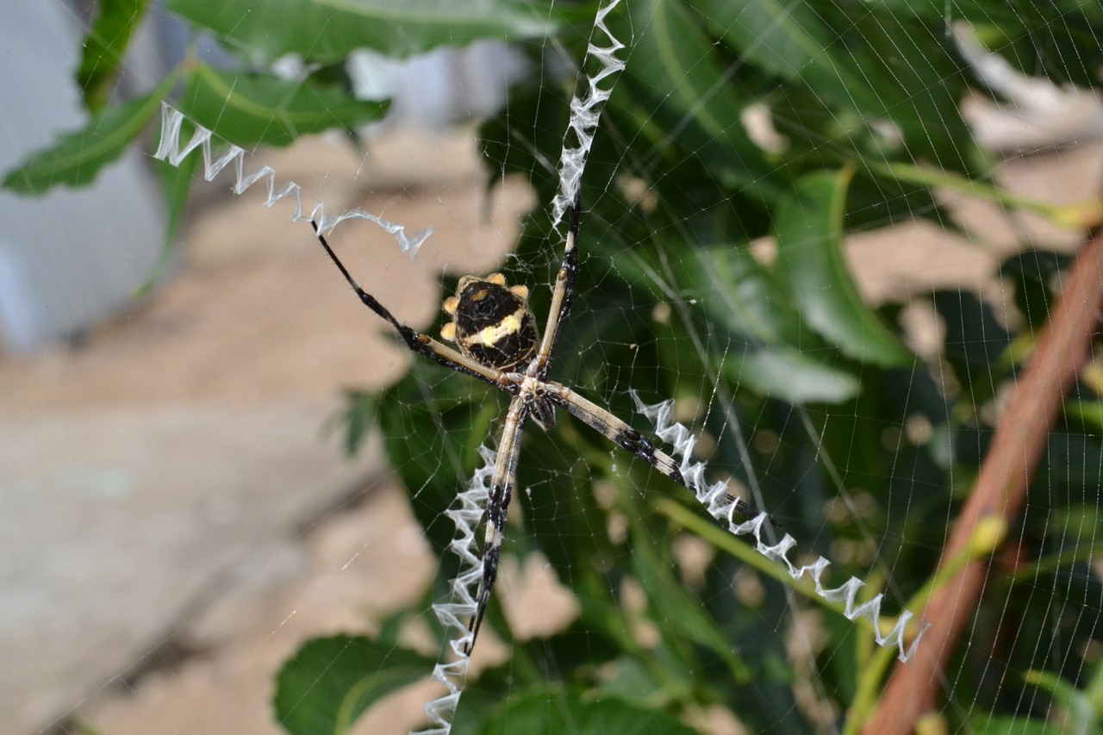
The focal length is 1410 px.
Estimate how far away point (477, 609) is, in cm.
15.7
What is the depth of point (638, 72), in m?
0.13
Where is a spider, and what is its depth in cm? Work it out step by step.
Pixel: (520, 376)
Opposite edges: (473, 277), (473, 648)
Span in pixels = 648 - 277 = 371 px
Physical span ≈ 4.2 cm
Distance = focal length · physical span / span in pixels = 1410 · 4.2 / 371 = 16.0 cm
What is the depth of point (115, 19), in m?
0.13
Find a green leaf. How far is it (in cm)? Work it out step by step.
Pixel: (271, 107)
Opposite edges: (180, 101), (383, 114)
Span in pixels = √((383 - 180)² + (114 - 101)²) = 203 px
Physical span ≈ 1.9 cm
Distance = focal length · physical span / span in pixels = 1410 · 1.9 / 203 = 13.2 cm
